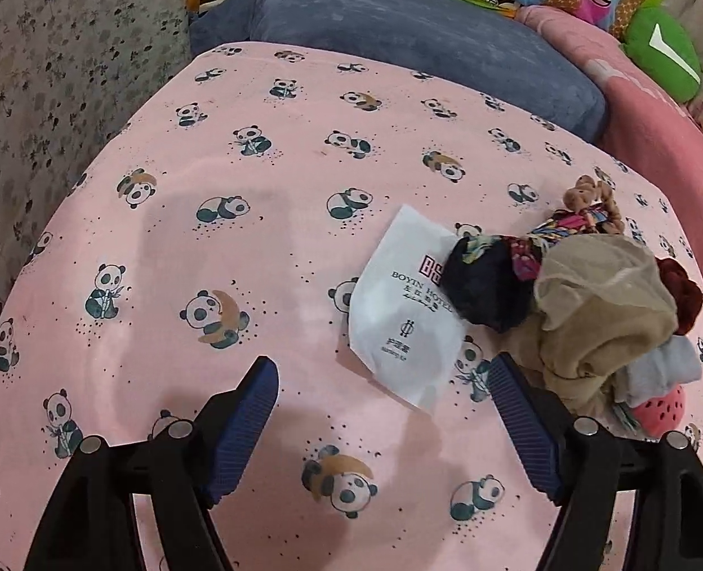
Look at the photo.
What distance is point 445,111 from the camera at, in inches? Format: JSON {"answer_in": 11.6}
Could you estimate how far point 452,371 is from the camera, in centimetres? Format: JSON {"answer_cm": 17.4}
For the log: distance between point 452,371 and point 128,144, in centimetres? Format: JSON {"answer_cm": 28.3}
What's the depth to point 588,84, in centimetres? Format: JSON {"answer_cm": 52.3}
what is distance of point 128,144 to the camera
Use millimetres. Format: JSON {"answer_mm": 219}
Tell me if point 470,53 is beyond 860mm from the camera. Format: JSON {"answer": false}
